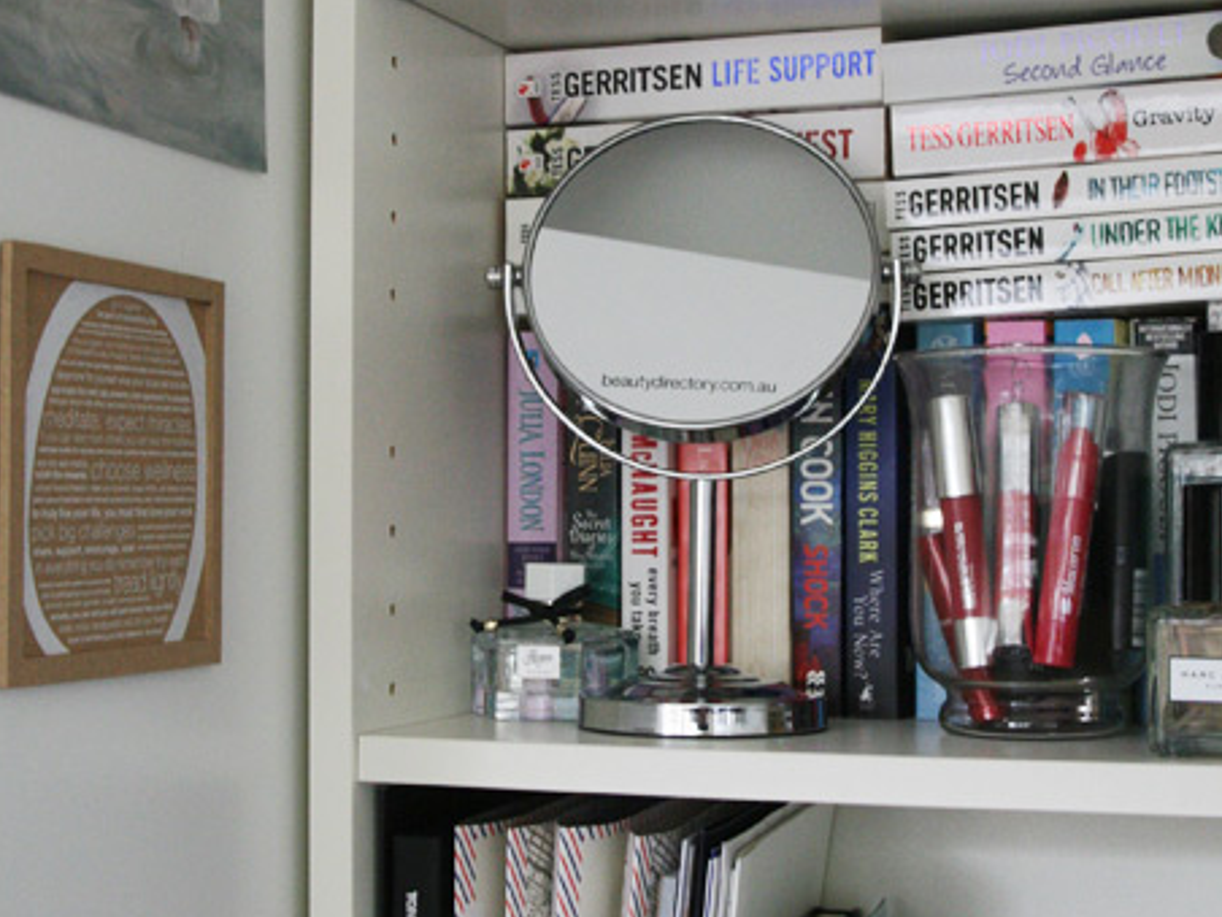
Find the distance between the white shelf board at pixel (847, 772) and the book with white cover at pixel (1098, 187). Measure in meters. A rough figure will do. Answer in a sentence.
The real-world distance between the white shelf board at pixel (847, 772) and the book with white cover at pixel (1098, 187) is approximately 0.3 m.

what is distance of the book with white cover at pixel (1098, 187) to the camera
Measure in meters. A rough figure will do. Answer in a sentence.
From the lens, the book with white cover at pixel (1098, 187) is about 1.3 m away.

depth of the circular mirror glass
Measure in meters. A rough figure will do. Answer in a sentence.
Looking through the camera, the circular mirror glass is about 1.3 m away.

